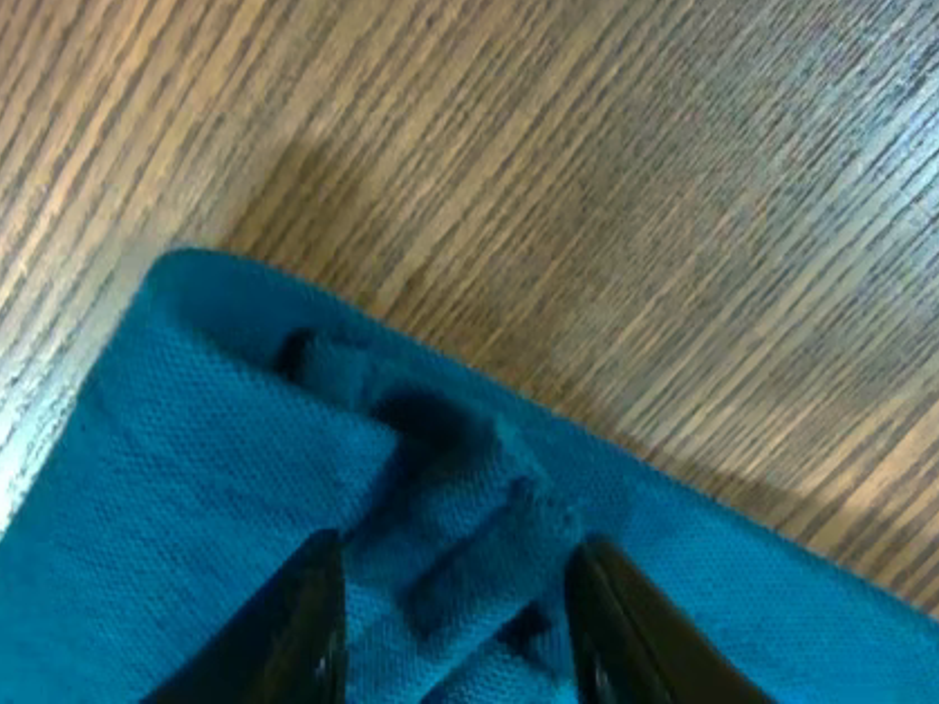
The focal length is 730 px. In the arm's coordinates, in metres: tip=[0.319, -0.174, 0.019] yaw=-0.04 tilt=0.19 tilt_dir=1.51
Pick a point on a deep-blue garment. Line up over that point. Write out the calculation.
Deep-blue garment: at (272, 424)
Going straight down, the gripper lands at: (471, 554)
Offset right in the picture ≈ -0.028 m
Offset up in the picture ≈ 0.016 m
Picture right, in the arm's axes = (cos(yaw), sin(yaw)) = (cos(-0.04), sin(-0.04)) = (0.999, -0.040)
Picture up, in the arm's axes = (-sin(yaw), cos(yaw)) = (0.040, 0.999)
Move = offset right × picture right + offset up × picture up = -0.028 × (0.999, -0.040) + 0.016 × (0.040, 0.999) = (-0.027, 0.017) m
Goal = tip + move = (0.319, -0.174) + (-0.027, 0.017) = (0.292, -0.157) m
Length of the move = √((-0.027)² + 0.017²) = 0.032 m
Already lined up (within 0.02 m)? 0.032 ≥ 0.02, so no
